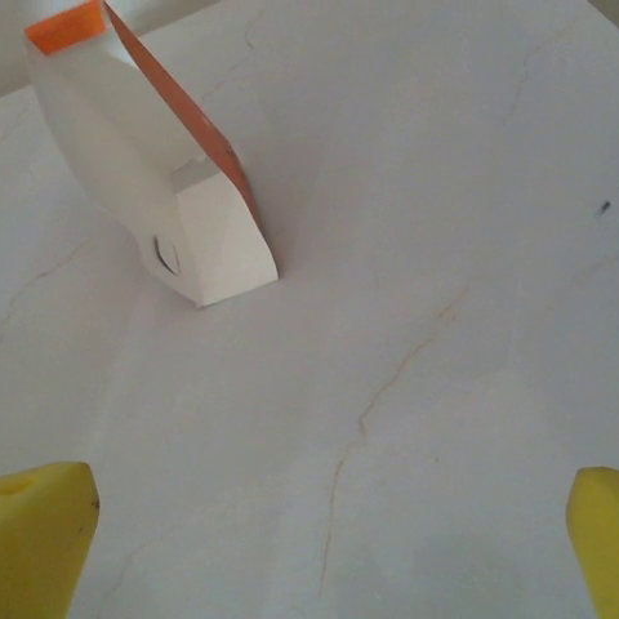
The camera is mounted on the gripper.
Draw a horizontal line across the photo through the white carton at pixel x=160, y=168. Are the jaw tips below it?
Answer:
Yes.
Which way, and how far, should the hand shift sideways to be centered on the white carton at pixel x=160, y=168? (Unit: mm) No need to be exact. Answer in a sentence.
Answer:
Centering the tool tip on the white carton at pixel x=160, y=168 calls for a sideways translation of 125 millimeters left.
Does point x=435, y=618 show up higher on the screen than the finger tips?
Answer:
No.
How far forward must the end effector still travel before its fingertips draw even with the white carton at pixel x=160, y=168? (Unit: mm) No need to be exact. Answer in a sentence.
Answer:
The fingertips would draw even with the white carton at pixel x=160, y=168 after a forward move of 306 millimeters.
